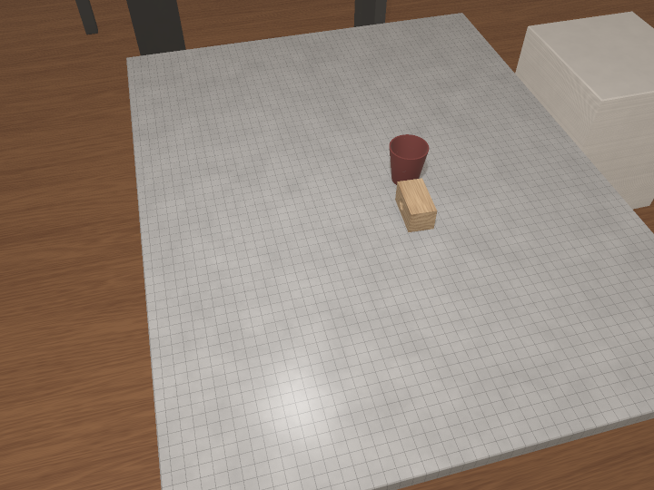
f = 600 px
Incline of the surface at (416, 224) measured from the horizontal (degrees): 90
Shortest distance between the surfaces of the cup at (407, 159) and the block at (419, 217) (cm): 2.1
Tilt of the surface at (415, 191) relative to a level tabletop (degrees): 0
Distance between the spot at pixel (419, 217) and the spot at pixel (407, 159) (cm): 11.8
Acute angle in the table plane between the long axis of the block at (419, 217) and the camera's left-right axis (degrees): 79
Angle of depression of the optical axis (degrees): 48
